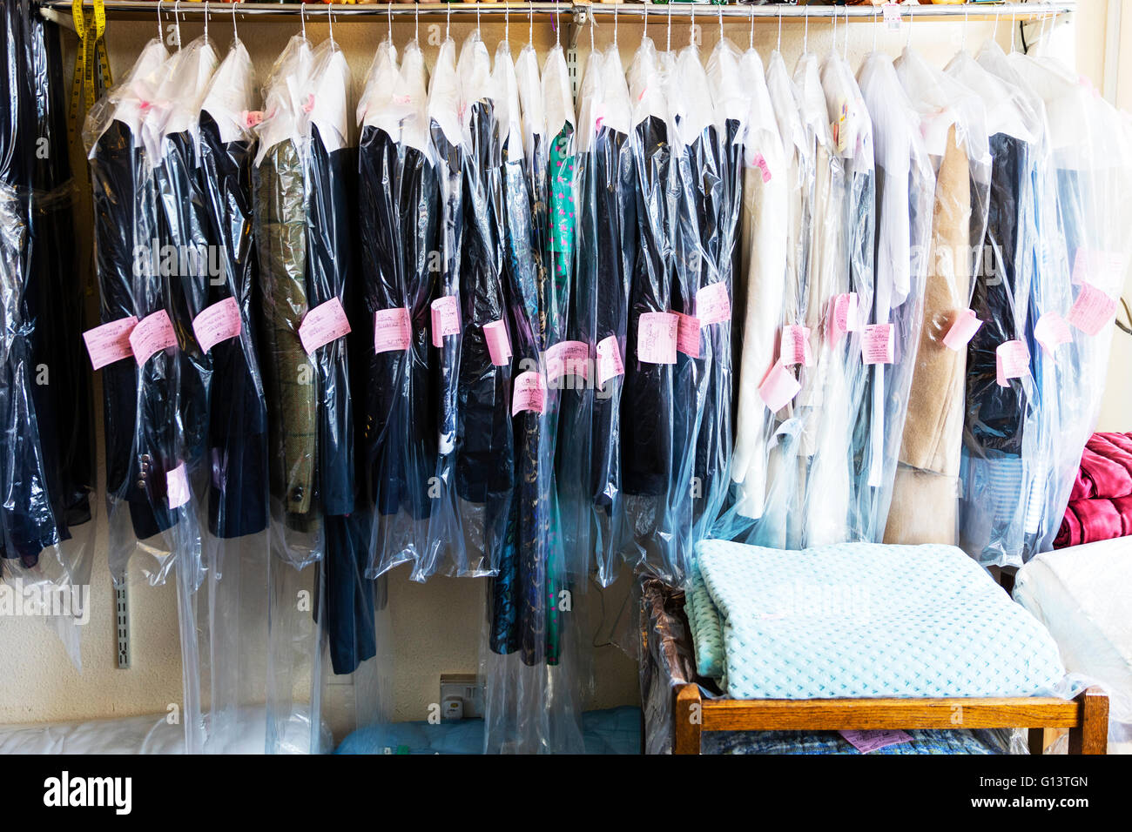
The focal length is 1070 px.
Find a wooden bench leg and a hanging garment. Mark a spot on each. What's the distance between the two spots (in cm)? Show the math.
Wooden bench leg: pixel (687, 719), depth ≈ 176.7 cm
Hanging garment: pixel (397, 304), depth ≈ 198.0 cm
Offset in the image plane ≈ 87.7 cm
Depth offset = 198.0 - 176.7 = 21.3 cm
Total distance = √(offset in the image plane² + depth offset²) = √(87.7² + 21.3²) = 90.2 cm
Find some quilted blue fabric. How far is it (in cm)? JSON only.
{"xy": [866, 625], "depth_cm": 186.5}
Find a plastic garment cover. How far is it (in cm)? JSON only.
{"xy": [538, 358], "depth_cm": 202.6}
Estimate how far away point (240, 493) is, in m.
2.018
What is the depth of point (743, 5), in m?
2.138
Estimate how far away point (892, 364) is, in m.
2.083
